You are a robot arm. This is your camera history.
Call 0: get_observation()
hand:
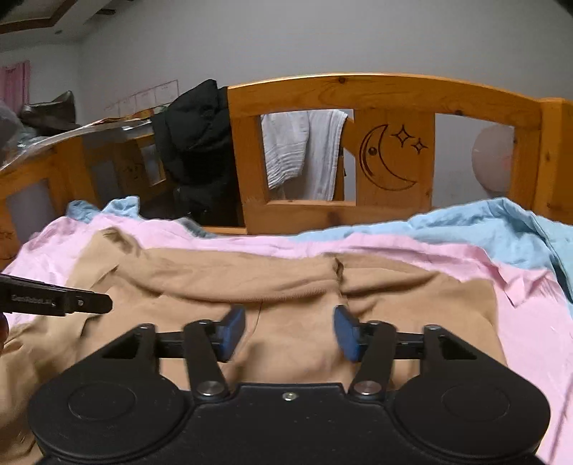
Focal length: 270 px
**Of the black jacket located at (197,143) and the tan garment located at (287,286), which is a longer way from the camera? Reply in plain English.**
Between the black jacket located at (197,143) and the tan garment located at (287,286), the object deeper in the scene is the black jacket.

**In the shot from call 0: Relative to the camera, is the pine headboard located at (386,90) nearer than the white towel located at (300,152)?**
Yes.

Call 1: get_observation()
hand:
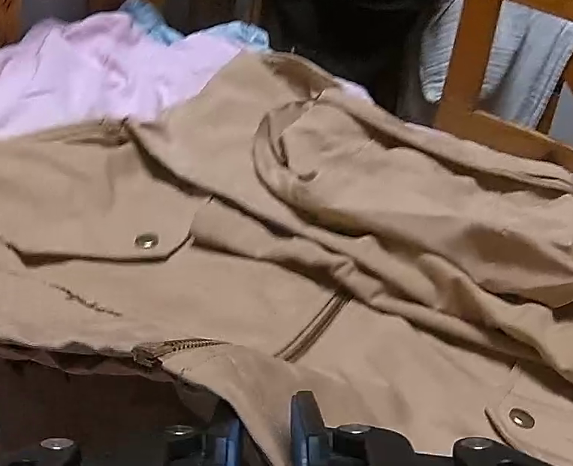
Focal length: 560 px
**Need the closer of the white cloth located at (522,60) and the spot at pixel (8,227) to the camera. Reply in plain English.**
For the white cloth located at (522,60) versus the spot at pixel (8,227), closer to the camera is the spot at pixel (8,227).

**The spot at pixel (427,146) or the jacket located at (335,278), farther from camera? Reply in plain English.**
As for the spot at pixel (427,146) and the jacket located at (335,278), the farther away is the spot at pixel (427,146).

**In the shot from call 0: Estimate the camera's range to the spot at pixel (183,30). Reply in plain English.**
The photo places the spot at pixel (183,30) at a depth of 1658 mm.

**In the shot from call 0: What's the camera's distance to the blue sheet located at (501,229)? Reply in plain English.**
The distance between the lens and the blue sheet located at (501,229) is 296 mm.

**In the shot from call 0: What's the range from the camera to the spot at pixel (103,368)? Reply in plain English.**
From the lens, the spot at pixel (103,368) is about 54 mm away.

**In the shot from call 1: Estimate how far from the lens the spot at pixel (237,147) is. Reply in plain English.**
In camera coordinates, the spot at pixel (237,147) has a depth of 495 mm.

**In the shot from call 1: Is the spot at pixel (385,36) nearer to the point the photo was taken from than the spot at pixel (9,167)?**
No.

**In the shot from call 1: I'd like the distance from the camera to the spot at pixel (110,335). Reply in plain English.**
The z-distance from the camera to the spot at pixel (110,335) is 149 mm.

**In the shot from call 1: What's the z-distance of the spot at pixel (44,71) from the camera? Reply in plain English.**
Seen from the camera, the spot at pixel (44,71) lies at a depth of 529 mm.

